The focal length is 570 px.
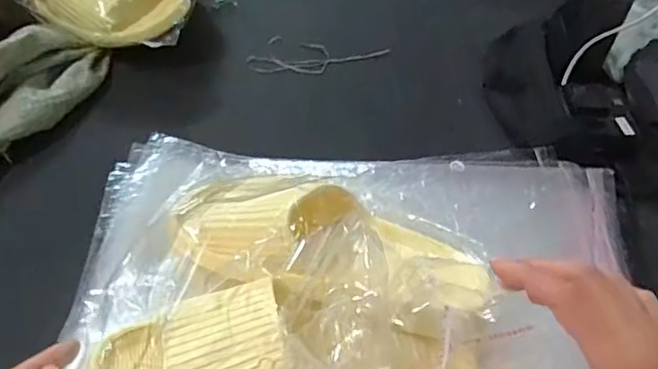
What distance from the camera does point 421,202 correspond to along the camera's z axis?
47.2cm

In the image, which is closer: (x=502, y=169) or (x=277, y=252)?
(x=277, y=252)

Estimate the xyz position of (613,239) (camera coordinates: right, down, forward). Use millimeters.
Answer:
(227, 44, 453)

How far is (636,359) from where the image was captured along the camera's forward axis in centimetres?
26.7

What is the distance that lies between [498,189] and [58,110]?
1.398 ft

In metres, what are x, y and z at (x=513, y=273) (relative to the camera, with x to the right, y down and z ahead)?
(0.097, 0.047, 0.300)

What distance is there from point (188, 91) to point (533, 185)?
0.417 meters

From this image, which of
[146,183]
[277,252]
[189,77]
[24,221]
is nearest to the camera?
[277,252]

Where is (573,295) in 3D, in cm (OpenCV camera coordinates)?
(12.3, 5.6, 28.7)

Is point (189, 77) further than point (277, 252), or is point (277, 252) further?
point (189, 77)

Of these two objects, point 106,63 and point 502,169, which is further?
point 106,63

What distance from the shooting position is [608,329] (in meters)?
0.276

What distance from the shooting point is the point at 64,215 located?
1.858 ft

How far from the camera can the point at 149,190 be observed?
0.462 metres

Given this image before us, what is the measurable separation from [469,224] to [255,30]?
40.2 cm

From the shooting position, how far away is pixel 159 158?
0.485 meters

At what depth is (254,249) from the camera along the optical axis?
361 mm

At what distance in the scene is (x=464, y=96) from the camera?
25.24 inches

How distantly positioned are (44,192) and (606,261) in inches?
19.98

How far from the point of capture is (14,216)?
1.728ft

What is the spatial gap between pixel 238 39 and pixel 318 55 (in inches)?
4.24

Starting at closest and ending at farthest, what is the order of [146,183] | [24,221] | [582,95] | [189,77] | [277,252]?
[277,252], [146,183], [24,221], [582,95], [189,77]

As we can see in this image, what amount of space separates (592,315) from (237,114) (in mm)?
497
